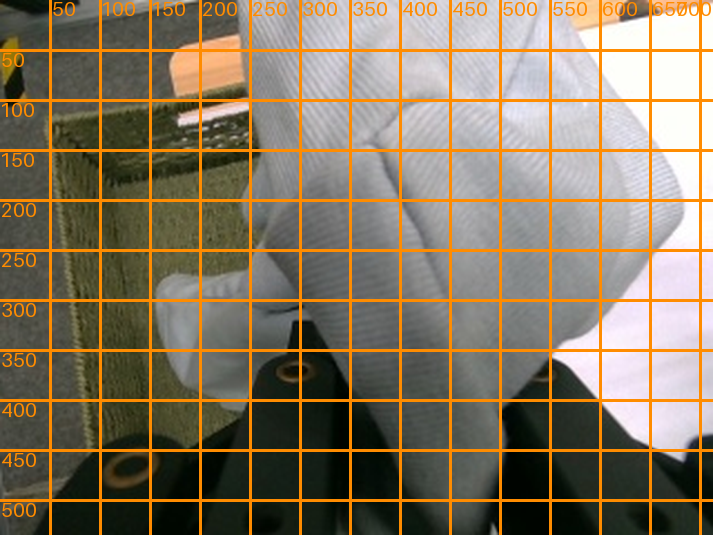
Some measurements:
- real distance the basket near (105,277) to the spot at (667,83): 60.9 cm
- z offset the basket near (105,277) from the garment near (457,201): 34.5 cm
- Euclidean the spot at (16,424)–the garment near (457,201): 134.3 cm
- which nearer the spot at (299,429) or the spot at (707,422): The spot at (299,429)
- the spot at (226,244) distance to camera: 47.2 cm
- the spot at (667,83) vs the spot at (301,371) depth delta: 45.7 cm
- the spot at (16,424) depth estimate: 108.0 cm
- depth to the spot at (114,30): 126.8 cm
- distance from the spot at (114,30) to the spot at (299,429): 151.5 cm
